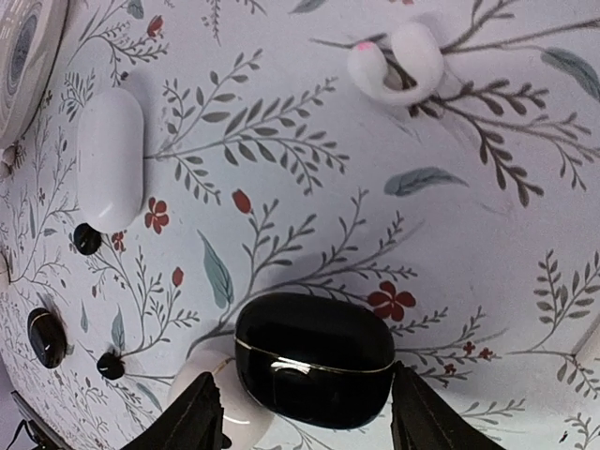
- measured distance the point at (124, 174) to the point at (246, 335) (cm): 8.3
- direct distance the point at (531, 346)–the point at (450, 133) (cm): 7.3
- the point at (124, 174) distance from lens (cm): 11.9
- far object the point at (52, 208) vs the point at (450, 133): point at (52, 208)
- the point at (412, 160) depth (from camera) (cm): 9.0
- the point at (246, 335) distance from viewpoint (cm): 9.0
